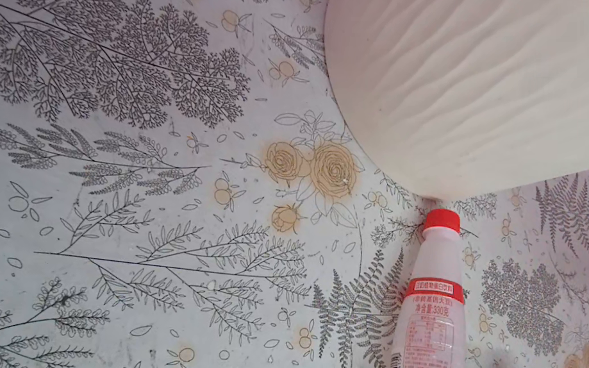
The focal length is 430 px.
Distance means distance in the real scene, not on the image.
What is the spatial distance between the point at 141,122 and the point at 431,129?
18.3 centimetres

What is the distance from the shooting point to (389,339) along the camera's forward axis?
0.324 m

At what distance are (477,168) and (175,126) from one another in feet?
0.664

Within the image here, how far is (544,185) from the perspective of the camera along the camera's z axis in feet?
1.454

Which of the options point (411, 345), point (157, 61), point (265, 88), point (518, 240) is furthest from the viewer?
point (518, 240)

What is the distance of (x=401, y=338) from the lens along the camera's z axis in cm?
29.5

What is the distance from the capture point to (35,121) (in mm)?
276

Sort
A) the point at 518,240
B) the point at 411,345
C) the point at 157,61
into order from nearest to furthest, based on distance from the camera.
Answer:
1. the point at 411,345
2. the point at 157,61
3. the point at 518,240

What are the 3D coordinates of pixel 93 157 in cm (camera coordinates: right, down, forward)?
(-11.2, -1.1, 28.2)

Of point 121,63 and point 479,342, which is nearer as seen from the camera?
point 121,63

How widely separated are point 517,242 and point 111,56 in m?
0.372

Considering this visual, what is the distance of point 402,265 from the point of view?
0.345m

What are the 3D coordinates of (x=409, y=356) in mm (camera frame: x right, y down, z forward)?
(81, 114, 282)

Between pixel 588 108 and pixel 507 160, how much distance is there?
69 millimetres

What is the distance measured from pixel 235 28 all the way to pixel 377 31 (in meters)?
0.105

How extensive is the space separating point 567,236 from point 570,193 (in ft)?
0.166

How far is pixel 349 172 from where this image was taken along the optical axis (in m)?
0.346

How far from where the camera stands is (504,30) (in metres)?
0.208

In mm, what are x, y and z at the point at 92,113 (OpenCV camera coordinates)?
(-113, -35, 288)

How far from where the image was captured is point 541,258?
41.7 centimetres

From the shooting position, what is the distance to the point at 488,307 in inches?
14.63

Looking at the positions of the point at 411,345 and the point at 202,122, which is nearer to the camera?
the point at 411,345

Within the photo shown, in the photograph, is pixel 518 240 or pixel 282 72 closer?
pixel 282 72
